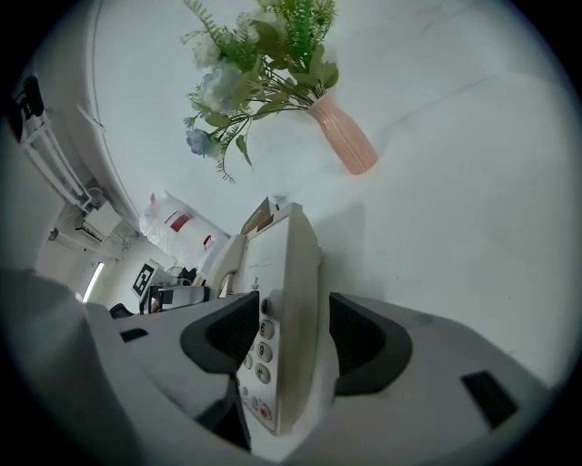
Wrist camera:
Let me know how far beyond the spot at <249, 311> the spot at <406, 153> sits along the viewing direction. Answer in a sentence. I'd say 2.5 inches.
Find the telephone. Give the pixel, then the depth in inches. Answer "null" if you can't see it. <286, 300>, 3.7 inches
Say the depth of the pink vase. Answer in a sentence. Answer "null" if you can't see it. I'd say 6.7 inches.
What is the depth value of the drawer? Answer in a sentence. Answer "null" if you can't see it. null
